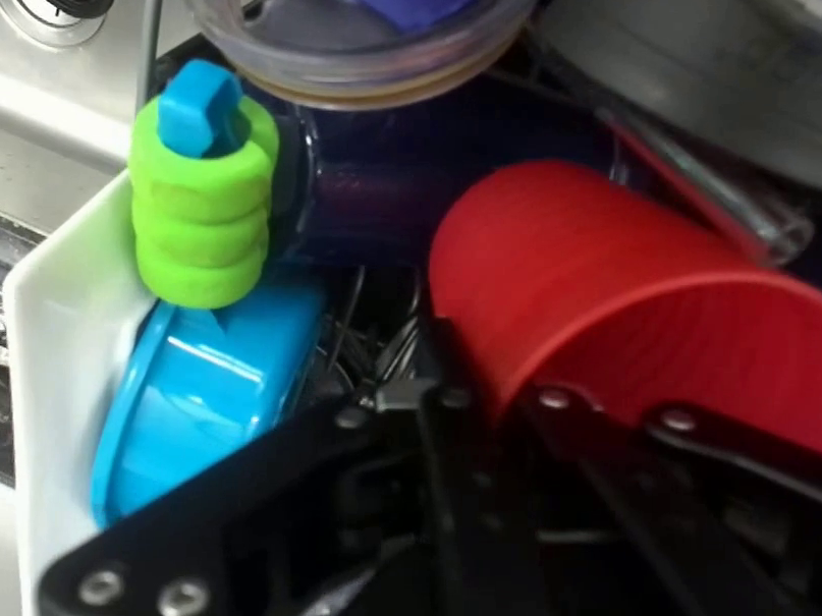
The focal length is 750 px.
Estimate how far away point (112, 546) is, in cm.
9.0
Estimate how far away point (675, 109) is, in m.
0.136
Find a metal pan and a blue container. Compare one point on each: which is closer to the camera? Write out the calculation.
Metal pan: at (729, 60), depth ≈ 12.9 cm
Blue container: at (210, 396), depth ≈ 21.9 cm
Depths: 12.9 < 21.9
Closer to the camera: metal pan
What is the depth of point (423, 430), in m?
0.118
